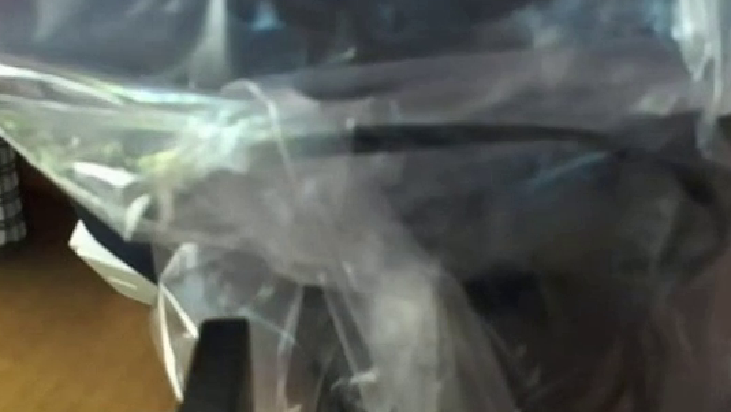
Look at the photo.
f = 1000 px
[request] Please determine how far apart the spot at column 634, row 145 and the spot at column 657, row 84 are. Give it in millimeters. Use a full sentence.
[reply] Going straight from the spot at column 634, row 145 to the spot at column 657, row 84 covers 11 mm.
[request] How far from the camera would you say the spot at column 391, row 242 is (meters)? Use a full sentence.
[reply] The spot at column 391, row 242 appears at a camera distance of 0.181 m.
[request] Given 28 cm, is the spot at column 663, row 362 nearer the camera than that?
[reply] yes
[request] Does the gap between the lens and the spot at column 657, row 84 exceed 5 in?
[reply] yes
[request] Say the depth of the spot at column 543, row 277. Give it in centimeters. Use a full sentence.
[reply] The depth of the spot at column 543, row 277 is 19.0 cm.
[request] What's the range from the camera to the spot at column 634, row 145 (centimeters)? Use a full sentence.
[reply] The spot at column 634, row 145 is at a depth of 18.2 cm.
